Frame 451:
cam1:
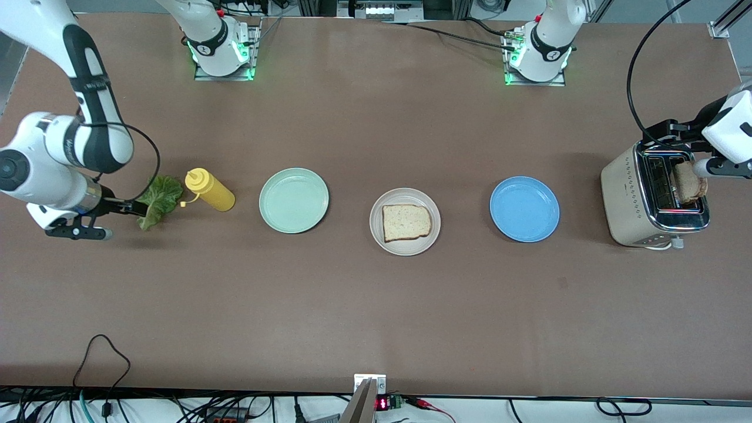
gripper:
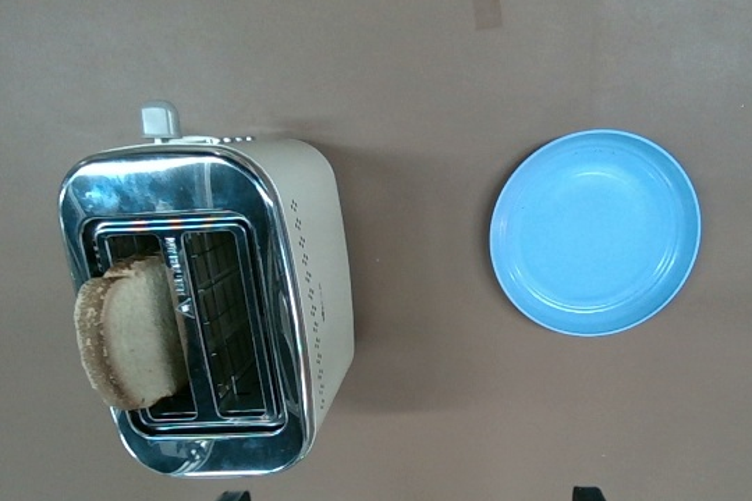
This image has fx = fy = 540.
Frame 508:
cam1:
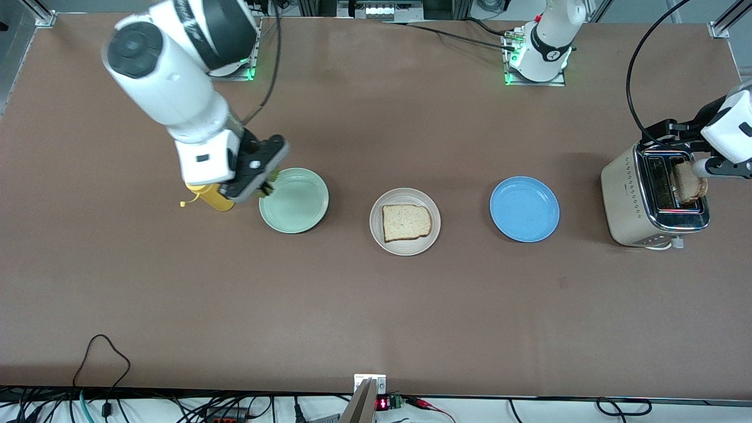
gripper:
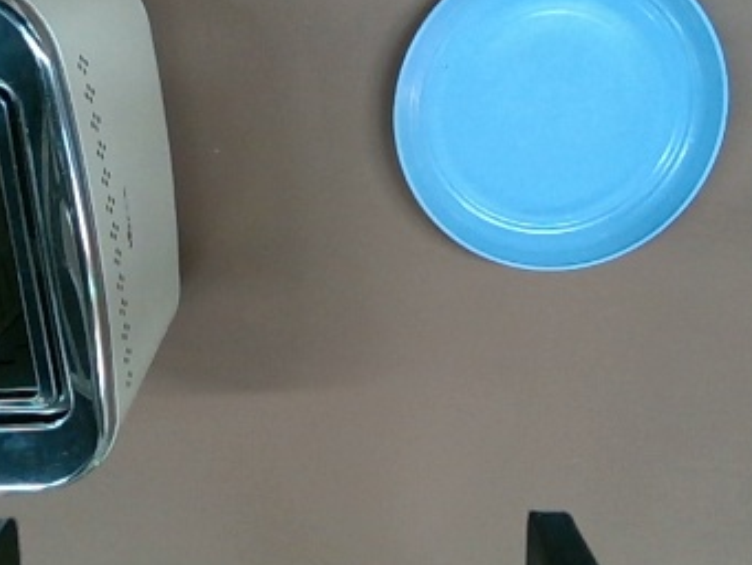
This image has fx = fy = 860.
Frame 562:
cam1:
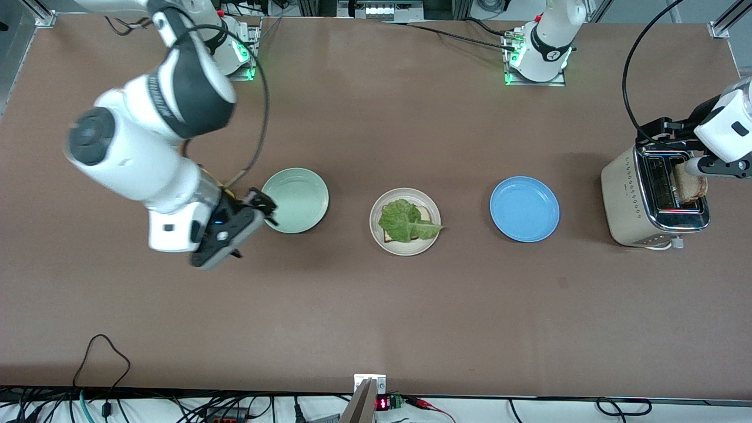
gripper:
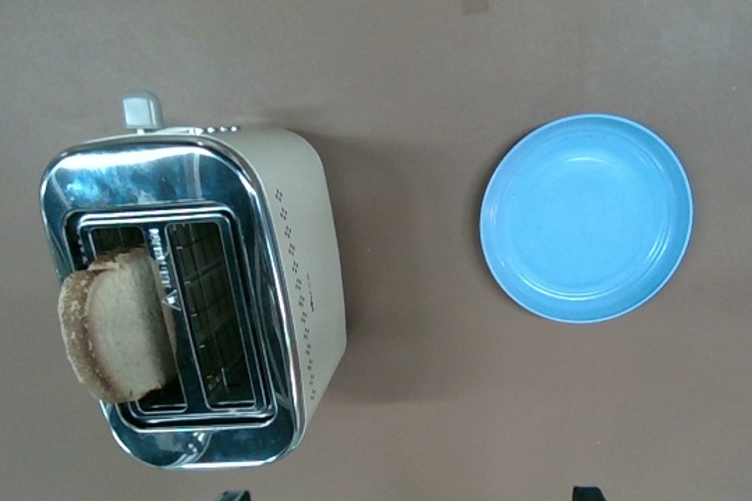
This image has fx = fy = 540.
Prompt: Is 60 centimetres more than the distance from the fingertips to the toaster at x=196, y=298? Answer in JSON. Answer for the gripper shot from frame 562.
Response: {"result": true}

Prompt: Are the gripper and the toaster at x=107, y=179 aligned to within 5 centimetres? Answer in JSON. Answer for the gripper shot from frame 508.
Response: {"result": false}

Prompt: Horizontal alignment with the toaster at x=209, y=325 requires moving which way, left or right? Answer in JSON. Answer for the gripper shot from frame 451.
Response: {"result": "left"}

